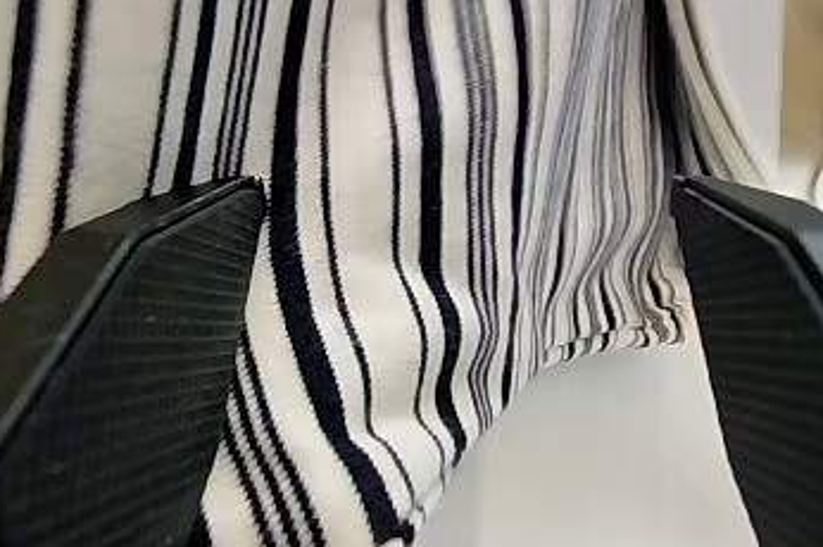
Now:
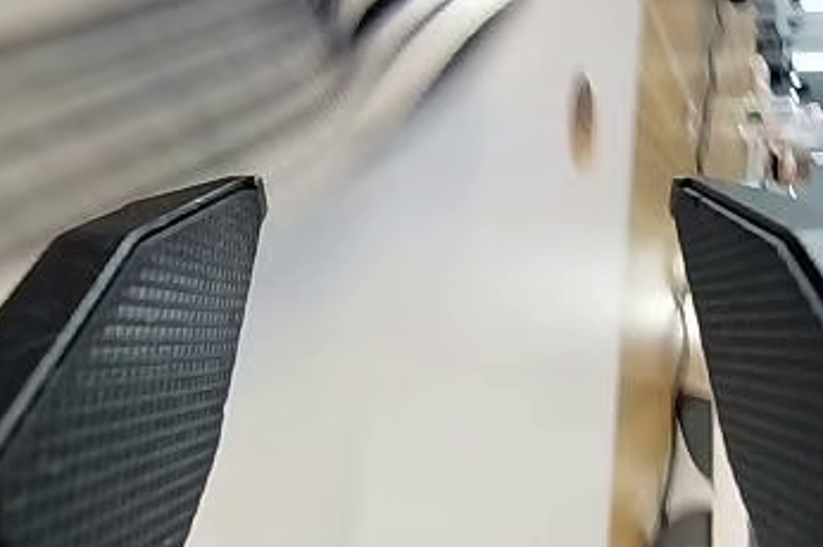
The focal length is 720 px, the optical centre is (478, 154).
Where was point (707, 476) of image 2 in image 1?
out of view
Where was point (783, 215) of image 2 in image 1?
on the gripper
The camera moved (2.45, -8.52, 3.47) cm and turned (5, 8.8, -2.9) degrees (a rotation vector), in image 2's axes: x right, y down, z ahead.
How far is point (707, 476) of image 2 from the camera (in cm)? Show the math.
Same point in image 1: out of view, so can't triangulate
Estimated depth ≈ 53.7 cm
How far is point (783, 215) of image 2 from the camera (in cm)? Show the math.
Same point in image 1: it moves with the camera, so can't triangulate
Estimated depth ≈ 7.5 cm
